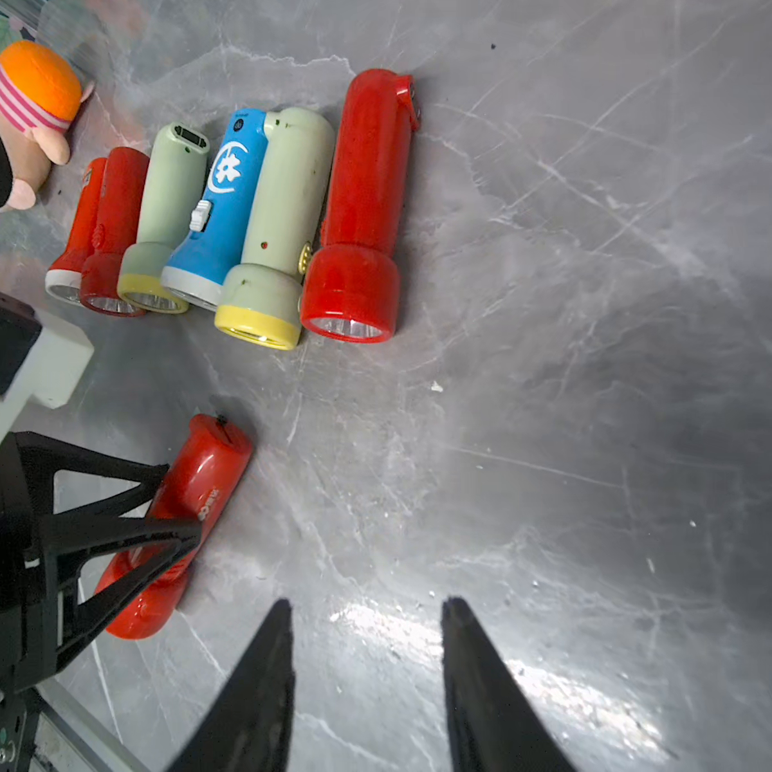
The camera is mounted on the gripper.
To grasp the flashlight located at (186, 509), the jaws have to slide left.
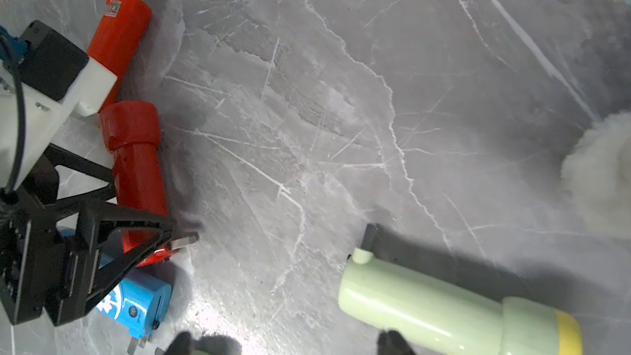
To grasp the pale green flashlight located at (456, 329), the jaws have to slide right.
